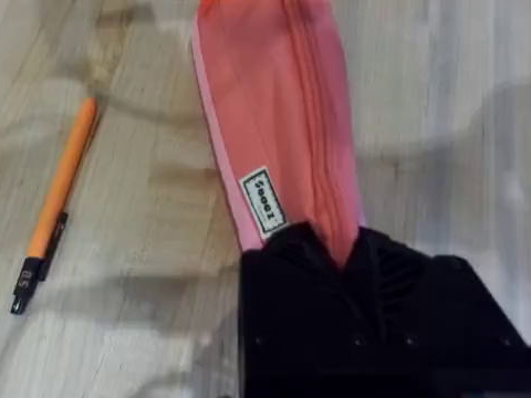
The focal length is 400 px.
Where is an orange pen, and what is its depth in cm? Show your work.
Pixel: (50, 227)
Edges: (20, 313), (94, 98)
Apparent size = sqrt((94 - 20)^2 + (313 - 98)^2) = 227 px
Physical size: about 14.4 cm
Depth = focal length * physical size / apparent size = 400 * 14.4 / 227 = 25.4 cm
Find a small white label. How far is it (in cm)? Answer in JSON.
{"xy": [257, 184], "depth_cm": 21.8}
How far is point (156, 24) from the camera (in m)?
0.30
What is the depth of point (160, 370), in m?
0.23
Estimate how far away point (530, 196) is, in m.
0.29
